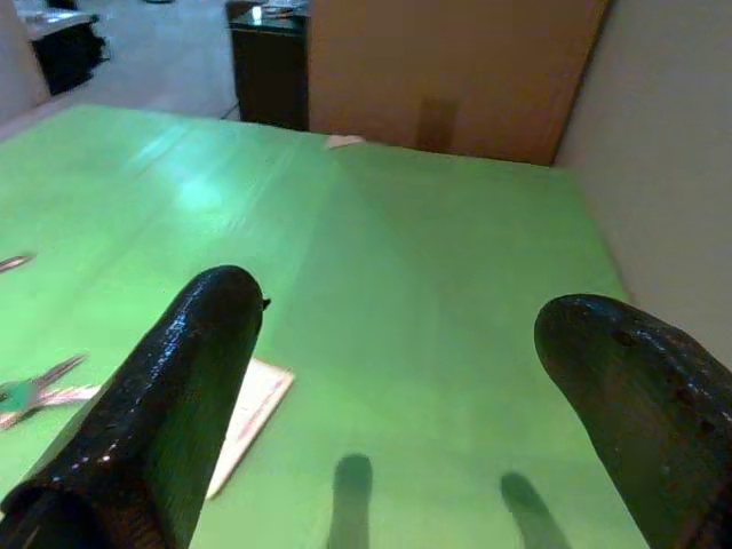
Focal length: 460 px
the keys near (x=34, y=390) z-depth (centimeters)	26.0
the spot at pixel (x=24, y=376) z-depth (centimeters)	26.7
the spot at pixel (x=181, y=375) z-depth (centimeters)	6.6
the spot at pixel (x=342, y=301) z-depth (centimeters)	34.6
